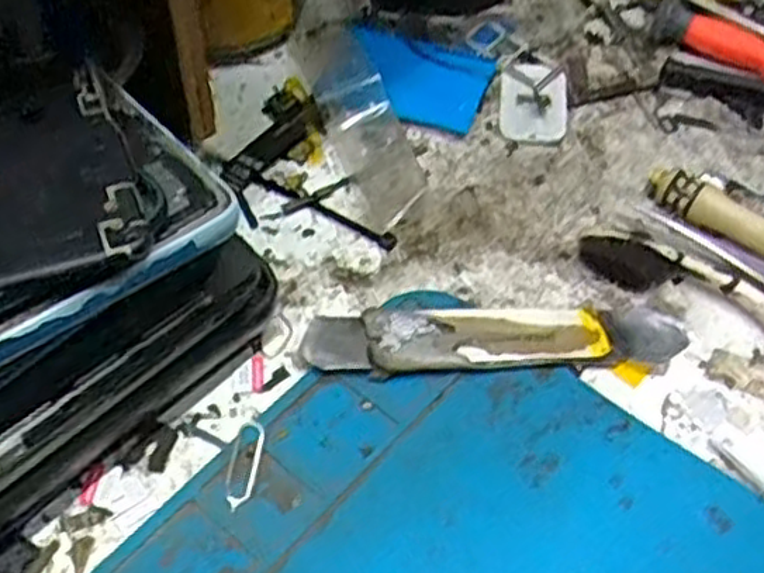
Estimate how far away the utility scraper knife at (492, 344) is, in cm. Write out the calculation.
Edges: (300, 342), (687, 339)
Real size across the line of sight ≈ 11.7 cm
Size in the image = √((687 − 300)² + (342 − 339)²) = 387 px
Focal length ≈ 900 px
Depth = focal length × real size / size in the image = 900 × 11.7 / 387 = 27.2 cm
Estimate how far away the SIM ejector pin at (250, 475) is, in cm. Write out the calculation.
Edges: (253, 420), (233, 511)
Real size across the line of sight ≈ 2.6 cm
Size in the image = √((253 − 233)² + (511 − 420)²) = 93 px
Depth = focal length × real size / size in the image = 900 × 2.6 / 93 = 25.2 cm
